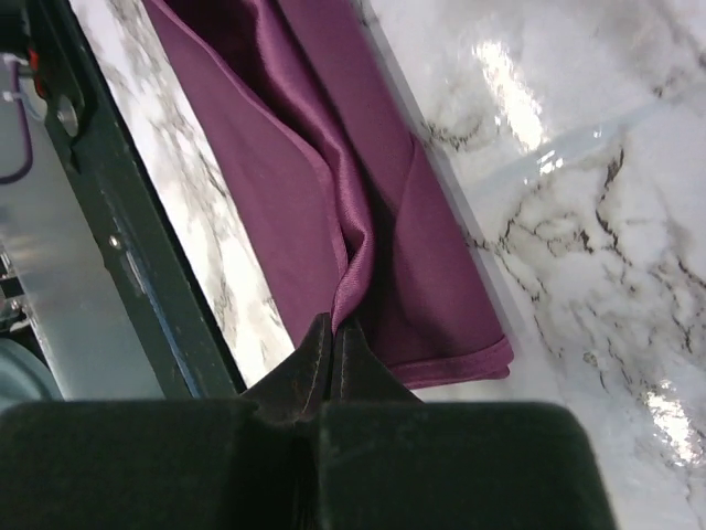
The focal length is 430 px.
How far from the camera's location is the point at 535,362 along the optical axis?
145 millimetres

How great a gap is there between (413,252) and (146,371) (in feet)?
1.123

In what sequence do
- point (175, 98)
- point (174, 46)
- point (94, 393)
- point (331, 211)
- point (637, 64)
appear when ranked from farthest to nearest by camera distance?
1. point (94, 393)
2. point (175, 98)
3. point (174, 46)
4. point (331, 211)
5. point (637, 64)

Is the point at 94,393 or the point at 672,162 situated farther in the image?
the point at 94,393

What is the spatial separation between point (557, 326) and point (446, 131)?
0.072 metres

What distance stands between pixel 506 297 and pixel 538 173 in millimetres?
42

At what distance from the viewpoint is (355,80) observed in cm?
15.0

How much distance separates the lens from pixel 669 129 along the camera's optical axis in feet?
0.343

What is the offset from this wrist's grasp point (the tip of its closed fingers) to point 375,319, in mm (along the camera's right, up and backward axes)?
(13, 0, -10)

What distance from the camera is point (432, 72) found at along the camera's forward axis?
0.139 metres

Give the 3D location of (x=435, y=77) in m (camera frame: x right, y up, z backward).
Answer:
(0.026, 0.061, -0.139)

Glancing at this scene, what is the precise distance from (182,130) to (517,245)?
199mm

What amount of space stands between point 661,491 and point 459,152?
12.2 centimetres

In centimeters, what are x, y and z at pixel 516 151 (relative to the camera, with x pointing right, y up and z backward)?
(4.8, 3.5, -12.9)

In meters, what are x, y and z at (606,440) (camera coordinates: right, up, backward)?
(0.080, -0.055, -0.137)

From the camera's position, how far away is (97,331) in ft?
1.520

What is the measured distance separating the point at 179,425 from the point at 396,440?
0.054 feet

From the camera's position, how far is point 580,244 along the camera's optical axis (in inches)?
4.94

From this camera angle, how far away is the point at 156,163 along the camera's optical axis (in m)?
0.278

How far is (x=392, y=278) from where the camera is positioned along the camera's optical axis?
0.154m

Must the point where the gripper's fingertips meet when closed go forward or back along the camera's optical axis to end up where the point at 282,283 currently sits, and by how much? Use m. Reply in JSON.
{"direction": "forward", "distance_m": 0.055}

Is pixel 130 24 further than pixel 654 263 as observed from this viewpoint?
Yes

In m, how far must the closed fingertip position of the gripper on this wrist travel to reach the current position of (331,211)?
0.041

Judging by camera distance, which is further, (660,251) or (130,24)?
(130,24)

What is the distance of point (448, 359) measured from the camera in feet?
0.495

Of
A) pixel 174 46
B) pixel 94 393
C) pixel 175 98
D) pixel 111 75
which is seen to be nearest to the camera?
pixel 174 46

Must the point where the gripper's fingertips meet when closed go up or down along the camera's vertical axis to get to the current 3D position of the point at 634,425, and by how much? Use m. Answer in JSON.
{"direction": "down", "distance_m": 0.028}
